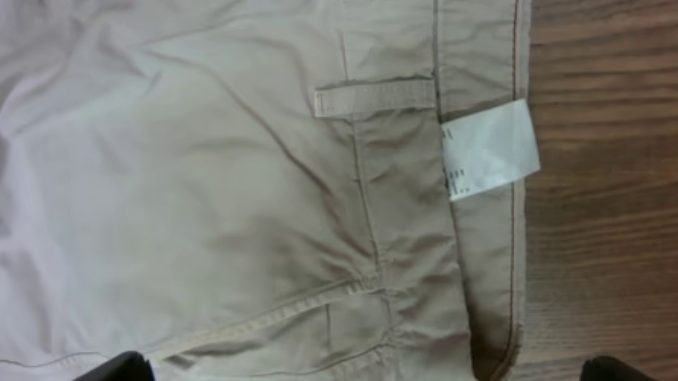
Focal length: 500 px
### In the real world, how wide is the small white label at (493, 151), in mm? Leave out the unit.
43

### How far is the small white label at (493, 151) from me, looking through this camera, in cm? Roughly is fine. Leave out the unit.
23

